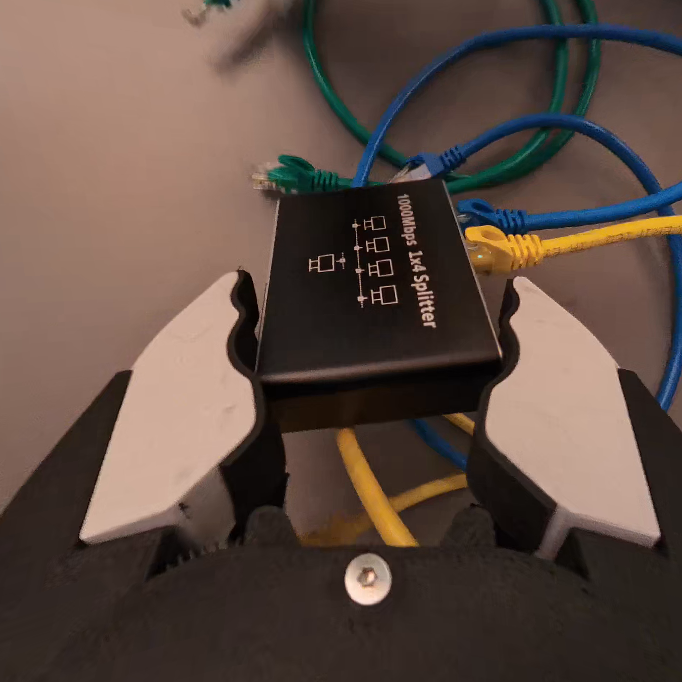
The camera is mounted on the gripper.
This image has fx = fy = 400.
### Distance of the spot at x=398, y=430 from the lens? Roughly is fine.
19cm

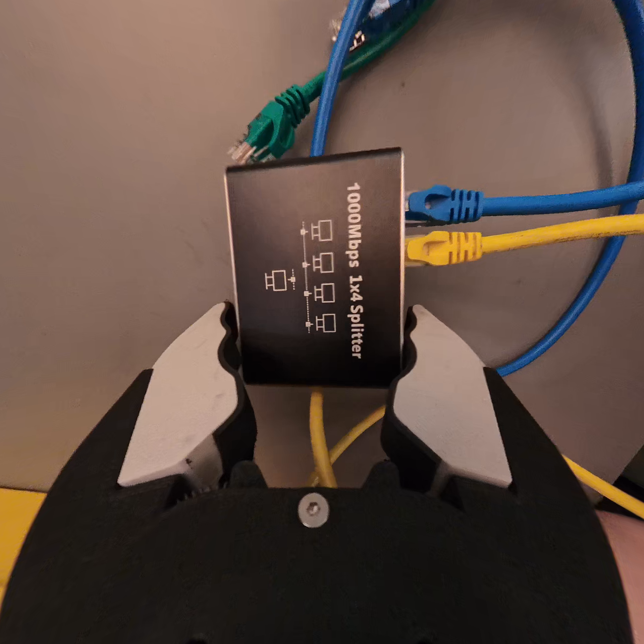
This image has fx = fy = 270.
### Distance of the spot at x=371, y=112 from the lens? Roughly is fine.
13cm

